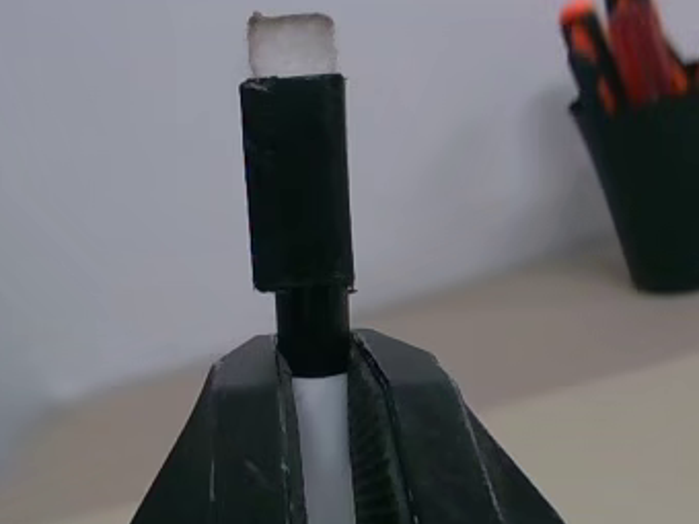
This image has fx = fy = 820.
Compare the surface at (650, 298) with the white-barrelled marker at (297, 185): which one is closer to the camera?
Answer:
The white-barrelled marker at (297, 185) is closest.
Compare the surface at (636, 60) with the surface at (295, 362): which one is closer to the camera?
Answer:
The surface at (295, 362) is closest.
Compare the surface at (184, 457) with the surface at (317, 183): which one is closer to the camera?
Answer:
The surface at (184, 457) is closest.
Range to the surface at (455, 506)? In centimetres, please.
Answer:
I'd estimate 6.5cm.
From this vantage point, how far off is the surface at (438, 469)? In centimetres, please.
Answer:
Estimated at 6.8cm.
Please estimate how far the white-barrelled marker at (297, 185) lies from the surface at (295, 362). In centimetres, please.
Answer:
Around 2.0cm, point to point.
